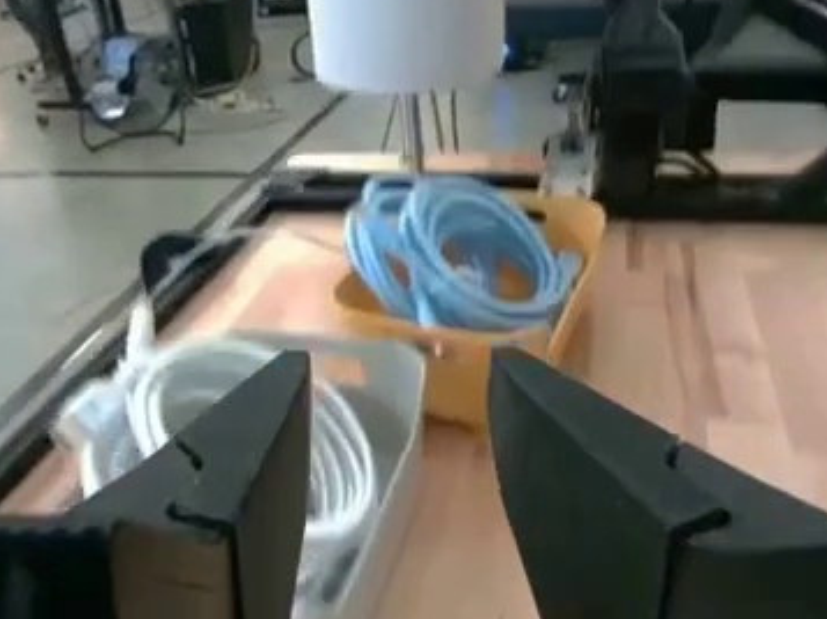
The light blue coil is located 41.5 centimeters from the end effector's fingertips.
